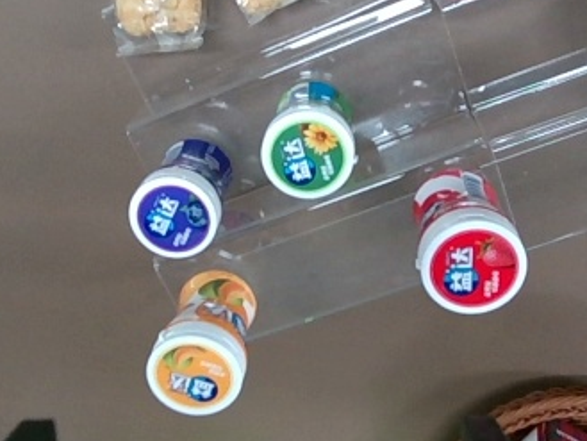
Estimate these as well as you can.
- Compared with the green gum seen at (309, 149), is pixel (127, 97) closer to the camera? Return a boolean.
- false
- How far into the scene is pixel (430, 93), counting from the camera? A rough figure will do. Spell it out.
- fifty-five centimetres
- Which one is more distant from the lens: pixel (561, 16) or pixel (93, 345)?
- pixel (93, 345)
